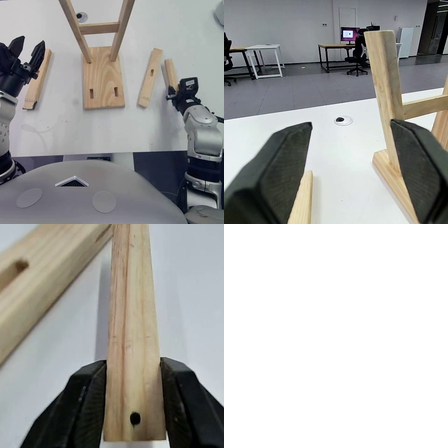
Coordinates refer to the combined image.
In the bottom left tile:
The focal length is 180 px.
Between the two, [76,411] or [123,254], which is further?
[123,254]

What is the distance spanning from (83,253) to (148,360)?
0.117m

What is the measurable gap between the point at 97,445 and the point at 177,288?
5.56 inches

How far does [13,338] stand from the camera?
0.428 feet

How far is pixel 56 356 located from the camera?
13.5 cm

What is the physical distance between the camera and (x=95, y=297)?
0.162 metres

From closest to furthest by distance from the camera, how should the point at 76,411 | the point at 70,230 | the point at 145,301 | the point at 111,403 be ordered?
the point at 76,411 < the point at 111,403 < the point at 145,301 < the point at 70,230

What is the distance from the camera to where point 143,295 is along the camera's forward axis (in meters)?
0.117

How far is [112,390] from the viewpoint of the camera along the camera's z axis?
0.088m

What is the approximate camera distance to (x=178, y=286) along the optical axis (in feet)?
0.541

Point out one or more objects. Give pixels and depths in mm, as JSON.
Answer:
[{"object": "short crossbar", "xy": [132, 322], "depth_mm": 107}]

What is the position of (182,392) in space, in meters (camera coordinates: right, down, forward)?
(0.025, 0.020, 0.061)

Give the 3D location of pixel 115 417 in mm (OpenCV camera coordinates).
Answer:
(2, 37, 83)

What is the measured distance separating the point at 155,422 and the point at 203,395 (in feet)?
0.096

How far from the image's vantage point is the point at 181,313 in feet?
0.495

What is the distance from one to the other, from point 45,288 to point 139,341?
0.269 feet

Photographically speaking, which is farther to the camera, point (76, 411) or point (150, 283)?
point (150, 283)

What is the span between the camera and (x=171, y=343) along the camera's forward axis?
0.446 ft
